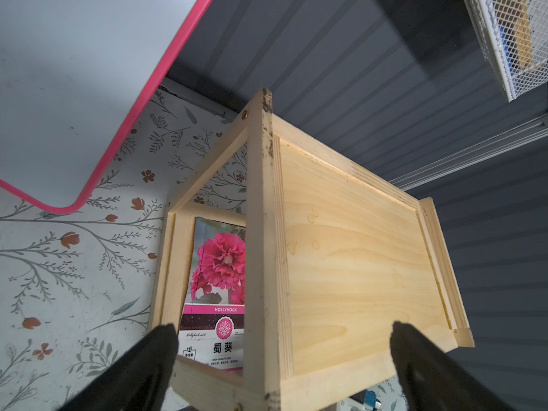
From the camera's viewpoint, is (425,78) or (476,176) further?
(476,176)

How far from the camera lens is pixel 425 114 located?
0.513 metres

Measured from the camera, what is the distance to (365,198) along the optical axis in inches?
8.98

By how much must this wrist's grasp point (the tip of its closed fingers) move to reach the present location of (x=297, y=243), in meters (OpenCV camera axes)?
(0.012, -0.028, 0.049)

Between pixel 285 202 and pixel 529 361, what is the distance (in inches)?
29.47

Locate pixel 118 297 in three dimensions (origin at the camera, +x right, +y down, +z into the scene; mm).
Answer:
(-171, 94, 259)

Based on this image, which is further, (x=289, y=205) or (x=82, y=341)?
(x=82, y=341)

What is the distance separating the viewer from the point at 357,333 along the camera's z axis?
157 mm

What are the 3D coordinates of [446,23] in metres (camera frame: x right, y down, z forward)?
(0.260, -0.257, 0.337)

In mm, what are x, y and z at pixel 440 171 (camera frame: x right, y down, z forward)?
(519, -98, 700)

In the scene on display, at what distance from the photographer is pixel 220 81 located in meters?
0.413

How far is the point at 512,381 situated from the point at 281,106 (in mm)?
788

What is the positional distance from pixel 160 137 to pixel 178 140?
0.026 m

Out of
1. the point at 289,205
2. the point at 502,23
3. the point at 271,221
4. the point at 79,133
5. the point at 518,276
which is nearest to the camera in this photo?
the point at 271,221

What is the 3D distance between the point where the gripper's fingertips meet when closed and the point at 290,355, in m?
0.030

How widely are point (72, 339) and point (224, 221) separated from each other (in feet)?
0.633

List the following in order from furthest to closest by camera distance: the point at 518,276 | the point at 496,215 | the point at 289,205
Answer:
1. the point at 496,215
2. the point at 518,276
3. the point at 289,205

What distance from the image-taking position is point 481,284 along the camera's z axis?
0.590 m

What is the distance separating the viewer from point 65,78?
6.36 inches

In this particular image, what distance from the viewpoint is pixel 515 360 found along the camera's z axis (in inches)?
20.41

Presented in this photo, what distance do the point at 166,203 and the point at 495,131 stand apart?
0.790 meters

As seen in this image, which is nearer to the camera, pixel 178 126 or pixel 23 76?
pixel 23 76

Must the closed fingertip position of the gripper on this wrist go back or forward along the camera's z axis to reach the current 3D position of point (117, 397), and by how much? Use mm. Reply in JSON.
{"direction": "back", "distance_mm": 29}

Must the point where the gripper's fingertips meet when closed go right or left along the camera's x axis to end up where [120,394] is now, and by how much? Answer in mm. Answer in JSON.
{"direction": "left", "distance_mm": 47}

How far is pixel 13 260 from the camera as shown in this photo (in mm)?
220

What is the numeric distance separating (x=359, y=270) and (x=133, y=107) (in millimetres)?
206

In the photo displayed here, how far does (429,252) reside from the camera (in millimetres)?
294
